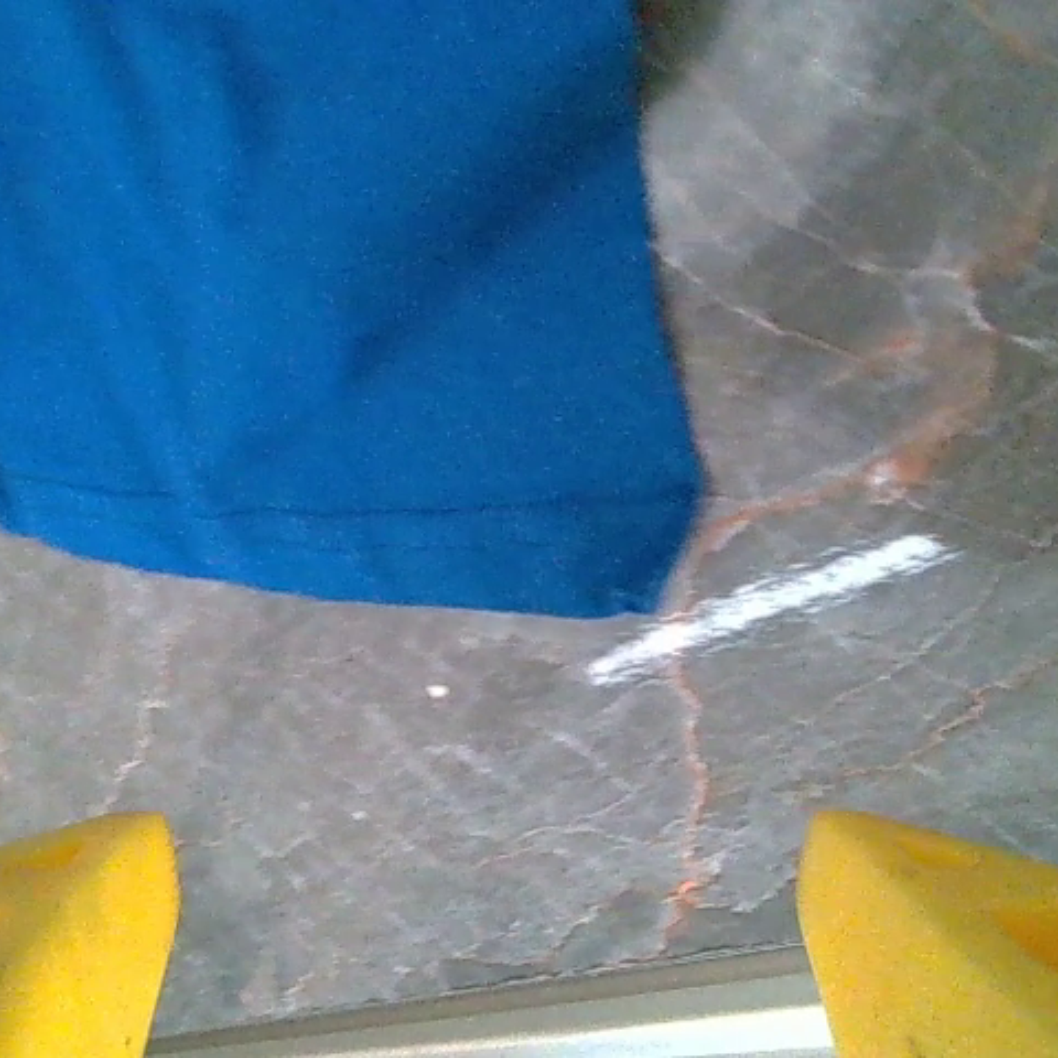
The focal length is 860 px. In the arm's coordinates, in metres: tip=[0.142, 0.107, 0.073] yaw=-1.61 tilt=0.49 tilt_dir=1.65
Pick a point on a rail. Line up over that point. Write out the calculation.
Rail: pixel (497, 1023)
Going straight down, the gripper lands at: (640, 611)
Gap right in the picture ≈ -0.026 m
Gap up in the picture ≈ -0.139 m
Picture right, in the arm's axes = (cos(yaw), sin(yaw)) = (cos(-1.61), sin(-1.61)) = (-0.039, -0.999)
Picture up, in the arm's axes = (-sin(yaw), cos(yaw)) = (0.999, -0.039)
Move = gap right * picture right + gap up * picture up = -0.026 * (-0.039, -0.999) + (-0.139) * (0.999, -0.039) = (-0.138, 0.031) m
Goal = tip + move = (0.142, 0.107) + (-0.138, 0.031) = (0.004, 0.138) m
Length of the move = sqrt((-0.138)^2 + 0.031^2) = 0.141 m
Lined up before moving (within 0.02 m)? 0.141 >= 0.02, so no
